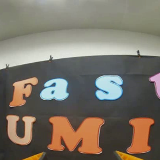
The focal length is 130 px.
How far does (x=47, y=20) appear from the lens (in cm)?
148.1

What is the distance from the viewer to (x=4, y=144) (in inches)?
29.31

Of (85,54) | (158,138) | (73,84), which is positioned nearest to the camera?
(158,138)

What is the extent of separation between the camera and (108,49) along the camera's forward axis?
135.6cm

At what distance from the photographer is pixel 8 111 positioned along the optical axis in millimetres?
852

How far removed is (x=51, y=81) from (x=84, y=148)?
0.555m

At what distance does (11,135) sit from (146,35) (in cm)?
197.8

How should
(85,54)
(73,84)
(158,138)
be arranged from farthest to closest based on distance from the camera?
(85,54) → (73,84) → (158,138)

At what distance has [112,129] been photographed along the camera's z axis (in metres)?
0.656

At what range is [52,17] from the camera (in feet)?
4.740

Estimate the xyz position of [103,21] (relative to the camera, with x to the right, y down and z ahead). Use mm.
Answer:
(304, -898, 1513)

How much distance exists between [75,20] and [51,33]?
0.354m

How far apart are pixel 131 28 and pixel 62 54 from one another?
1.042 meters

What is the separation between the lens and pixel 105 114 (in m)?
0.709

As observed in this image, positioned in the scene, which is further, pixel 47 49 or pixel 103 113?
pixel 47 49

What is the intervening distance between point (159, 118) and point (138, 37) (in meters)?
1.272

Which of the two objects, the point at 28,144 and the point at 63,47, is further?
the point at 63,47

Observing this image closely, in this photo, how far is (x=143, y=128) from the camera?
0.629m

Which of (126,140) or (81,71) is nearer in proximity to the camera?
(126,140)

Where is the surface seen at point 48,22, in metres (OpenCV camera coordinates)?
(-0.393, -0.892, 1.516)

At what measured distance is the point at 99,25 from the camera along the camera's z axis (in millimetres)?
1577

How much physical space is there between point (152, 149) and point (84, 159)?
1.349ft

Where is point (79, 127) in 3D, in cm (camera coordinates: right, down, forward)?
(-0.3, 30.9, 69.6)
